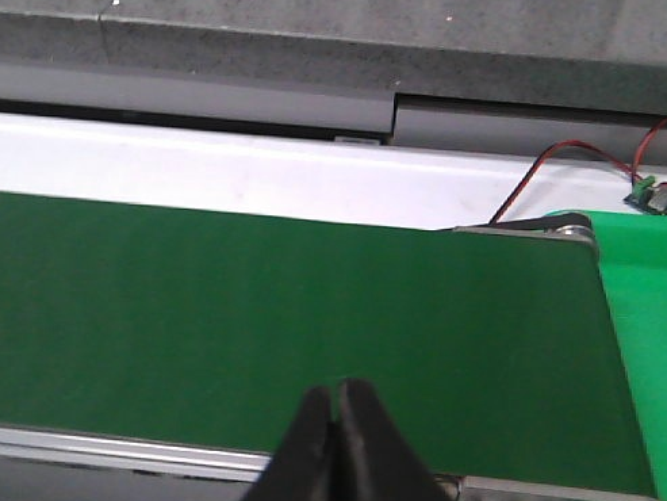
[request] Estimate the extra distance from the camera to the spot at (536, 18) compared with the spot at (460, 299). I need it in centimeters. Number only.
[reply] 18.4
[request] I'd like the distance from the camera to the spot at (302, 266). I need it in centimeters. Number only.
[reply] 35.0
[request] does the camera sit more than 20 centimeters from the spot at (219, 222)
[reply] yes
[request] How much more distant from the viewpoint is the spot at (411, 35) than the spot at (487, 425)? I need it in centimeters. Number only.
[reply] 21.1
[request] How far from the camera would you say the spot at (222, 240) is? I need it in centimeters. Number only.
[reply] 36.2
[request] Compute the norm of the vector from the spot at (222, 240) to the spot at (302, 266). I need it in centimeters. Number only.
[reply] 4.8
